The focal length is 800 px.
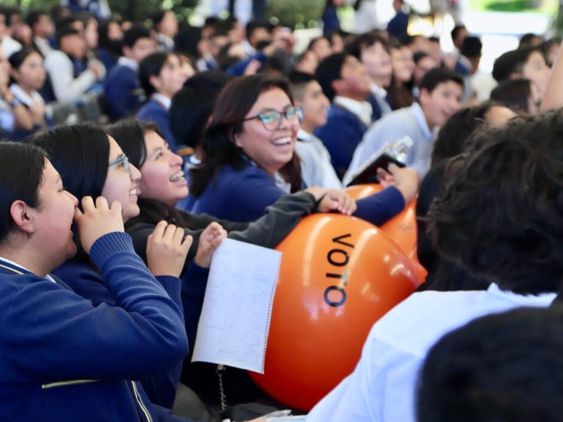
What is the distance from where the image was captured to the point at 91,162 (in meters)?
1.99

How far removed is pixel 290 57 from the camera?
10.5 m

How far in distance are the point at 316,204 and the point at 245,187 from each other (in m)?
0.41

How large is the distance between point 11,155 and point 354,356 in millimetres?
1187

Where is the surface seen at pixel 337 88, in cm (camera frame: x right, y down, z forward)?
(42, -92, 603)

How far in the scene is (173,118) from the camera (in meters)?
4.15

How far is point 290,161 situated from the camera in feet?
11.4

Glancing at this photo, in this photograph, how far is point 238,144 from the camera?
3.20 metres

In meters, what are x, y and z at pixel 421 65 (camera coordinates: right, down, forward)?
(1.51, -1.57, 8.68)

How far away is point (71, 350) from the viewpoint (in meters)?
1.52

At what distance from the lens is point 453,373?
687 millimetres

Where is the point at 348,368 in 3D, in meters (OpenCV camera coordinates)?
(0.20, 0.47, 2.38)

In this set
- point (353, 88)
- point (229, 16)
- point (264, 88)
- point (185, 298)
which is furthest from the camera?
point (229, 16)

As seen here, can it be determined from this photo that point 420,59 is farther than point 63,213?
Yes

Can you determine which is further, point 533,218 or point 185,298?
point 185,298

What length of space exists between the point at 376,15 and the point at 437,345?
1432 cm

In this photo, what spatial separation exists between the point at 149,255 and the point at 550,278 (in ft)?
3.35

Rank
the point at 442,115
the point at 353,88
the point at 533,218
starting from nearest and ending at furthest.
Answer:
the point at 533,218 < the point at 442,115 < the point at 353,88

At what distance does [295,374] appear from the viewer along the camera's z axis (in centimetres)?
239

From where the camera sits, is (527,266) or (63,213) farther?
(63,213)

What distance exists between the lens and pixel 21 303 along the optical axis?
1.52 meters

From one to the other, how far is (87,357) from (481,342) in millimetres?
1012

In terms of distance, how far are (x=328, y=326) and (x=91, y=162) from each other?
845 millimetres
